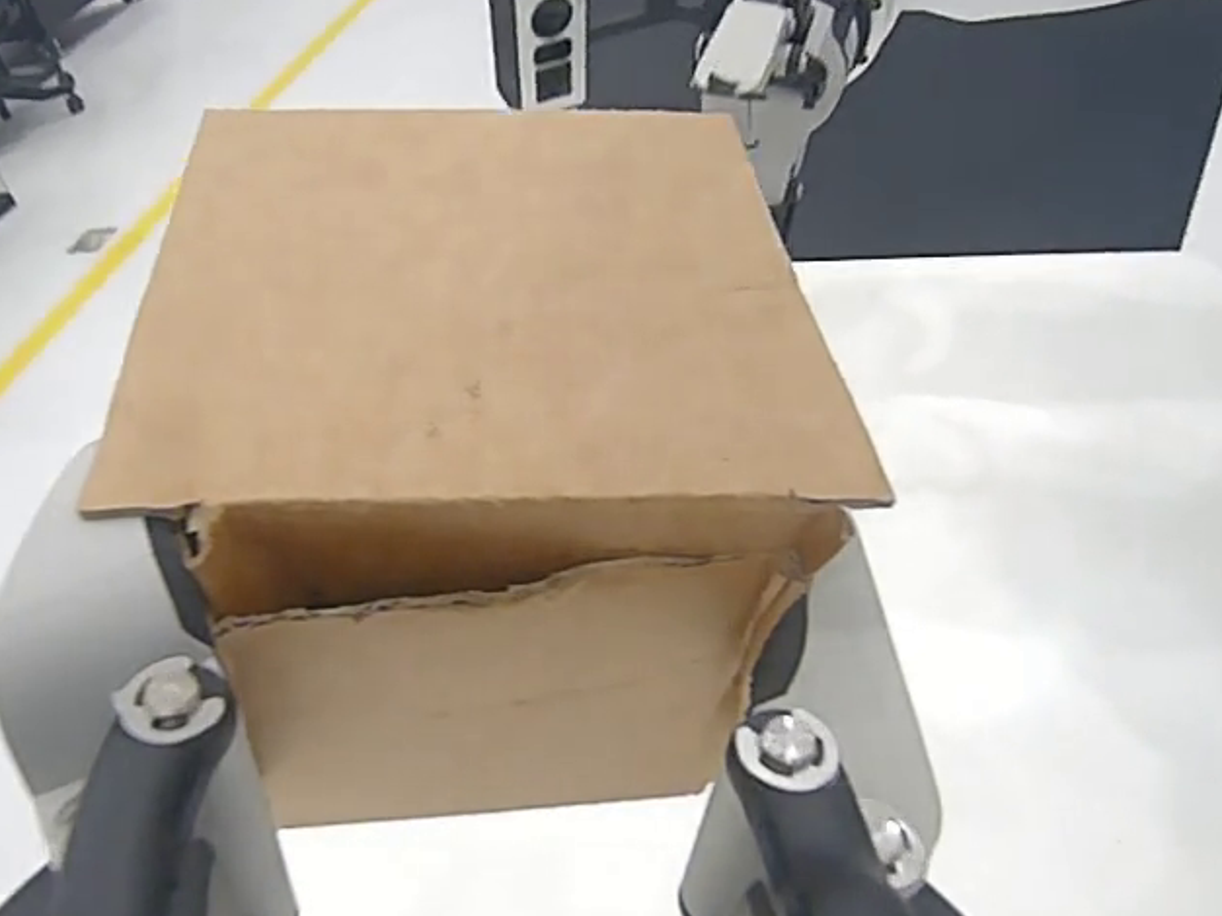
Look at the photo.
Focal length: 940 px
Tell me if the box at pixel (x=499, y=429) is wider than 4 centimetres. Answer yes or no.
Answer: Yes
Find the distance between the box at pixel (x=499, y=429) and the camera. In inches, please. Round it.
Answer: 4 inches
